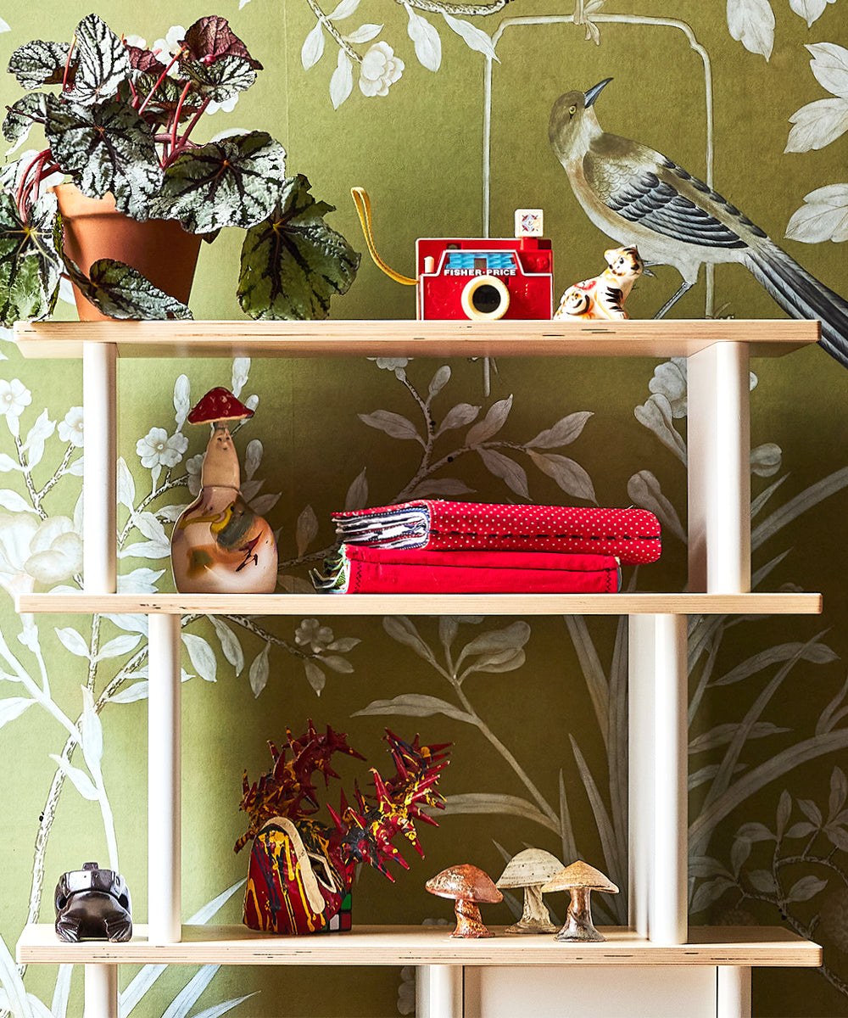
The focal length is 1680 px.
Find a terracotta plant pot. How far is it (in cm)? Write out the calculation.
Location: (125, 244)
Opposite edges: (59, 210), (193, 274)
Size in pixels = sqrt((193 - 59)**2 + (274 - 210)**2) = 148 px
True size ~ 12.6 cm
Depth = focal length * true size / size in pixels = 1680 * 12.6 / 148 = 143.0 cm
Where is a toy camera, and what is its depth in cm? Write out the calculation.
Location: (477, 271)
Opposite edges: (369, 253), (552, 283)
Size in pixels = sqrt((552 - 369)**2 + (283 - 253)**2) = 185 px
True size ~ 15.9 cm
Depth = focal length * true size / size in pixels = 1680 * 15.9 / 185 = 144.4 cm
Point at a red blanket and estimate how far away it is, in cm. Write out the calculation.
Location: (504, 529)
Opposite edges: (333, 517), (660, 539)
Size in pixels = sqrt((660 - 333)**2 + (539 - 517)**2) = 328 px
True size ~ 27.8 cm
Depth = focal length * true size / size in pixels = 1680 * 27.8 / 328 = 142.4 cm
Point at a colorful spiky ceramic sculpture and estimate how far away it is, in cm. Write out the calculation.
Location: (316, 847)
Opposite edges: (245, 906), (447, 743)
Size in pixels = sqrt((447 - 245)**2 + (906 - 743)**2) = 260 px
True size ~ 22.5 cm
Depth = focal length * true size / size in pixels = 1680 * 22.5 / 260 = 145.4 cm
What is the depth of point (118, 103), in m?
1.356
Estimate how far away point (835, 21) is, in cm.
161.3
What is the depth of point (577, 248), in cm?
160.4
